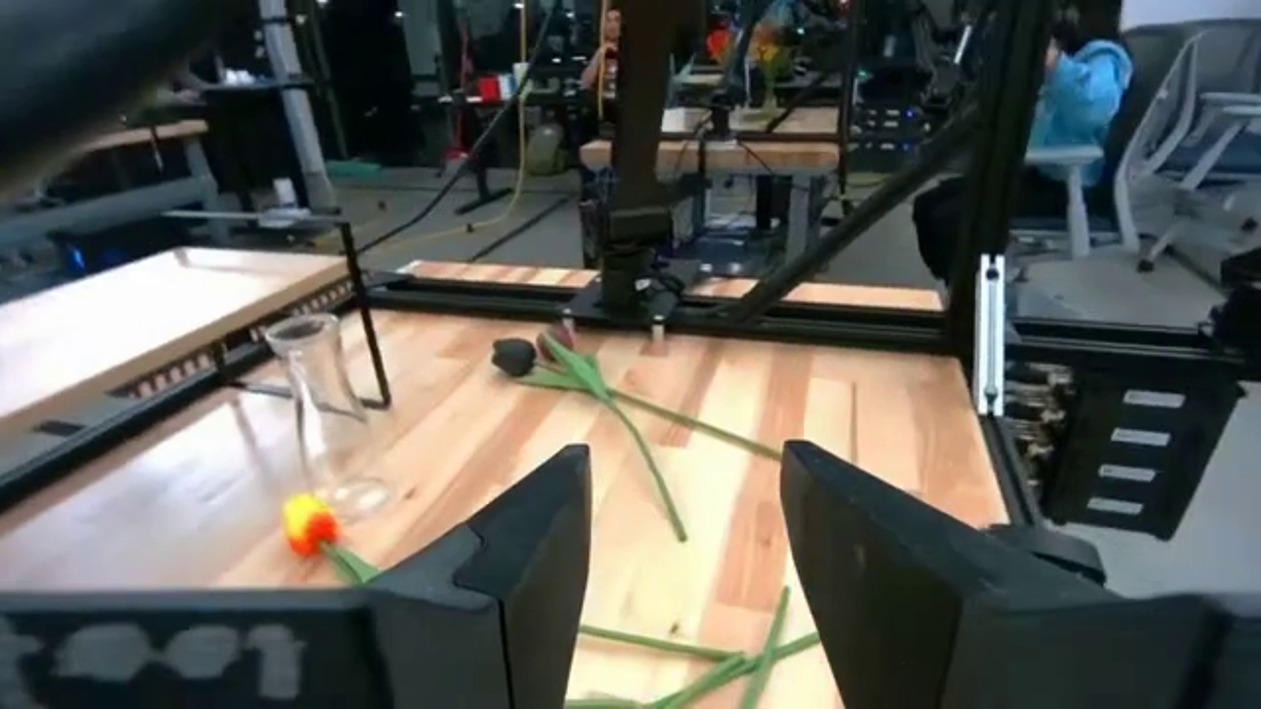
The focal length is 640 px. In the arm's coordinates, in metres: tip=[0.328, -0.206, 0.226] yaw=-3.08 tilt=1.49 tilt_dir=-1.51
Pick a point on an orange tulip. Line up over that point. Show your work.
Orange tulip: at (306, 522)
Where the gripper would land: below the image
Gap right in the image ≈ -0.223 m
Gap up in the image ≈ 0.238 m
Image right, in the arm's axes = (cos(yaw), sin(yaw)) = (cos(-3.08), sin(-3.08)) = (-0.998, -0.062)
Image up, in the arm's axes = (-sin(yaw), cos(yaw)) = (0.062, -0.998)
Move = gap right × image right + gap up × image up = -0.223 × (-0.998, -0.062) + 0.238 × (0.062, -0.998) = (0.237, -0.224) m
New position = tip + move = (0.328, -0.206) + (0.237, -0.224) = (0.565, -0.430) m
Length of the move = √(0.237² + (-0.224)²) = 0.326 m
Lined up before the move (within 0.02 m)? 0.326 ≥ 0.02, so no
